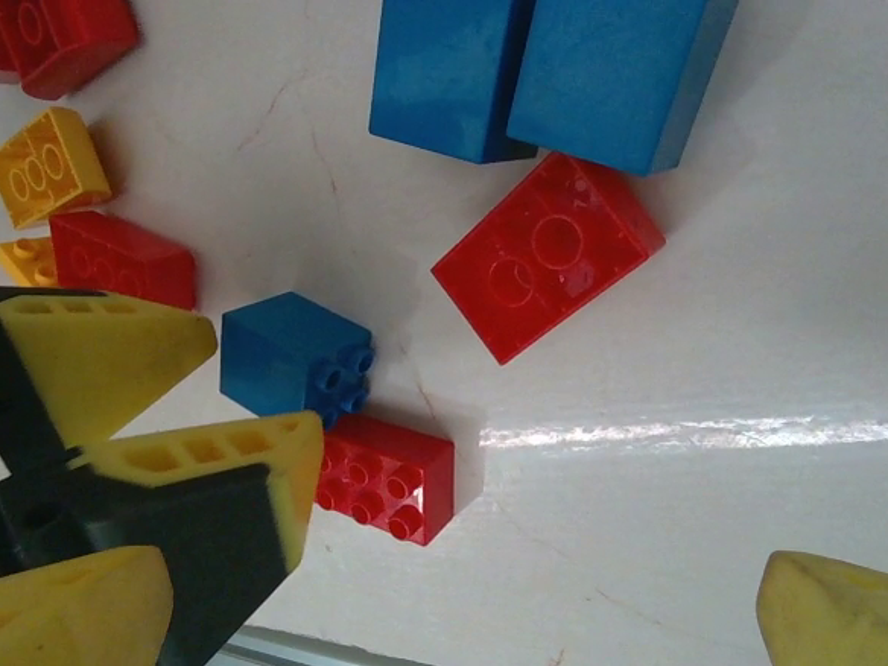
[request] Going straight to the blue lego at pixel (447, 67) from the blue brick at pixel (292, 356), does the wrist move toward the image's left or right side?
[reply] right
[request] With depth measured from the camera, does `depth(the yellow brick at pixel (44, 171)) > depth(the blue lego at pixel (447, 67))` hold?
[reply] yes
[request] To bring the blue lego at pixel (447, 67) toward the blue brick at pixel (292, 356), should the gripper drag it rightward in the image?
[reply] no
[request] Reading the image line by line, starting at the top like a page of text, which of the yellow brick at pixel (44, 171) or the blue brick at pixel (292, 356) comes earlier?
[reply] the yellow brick
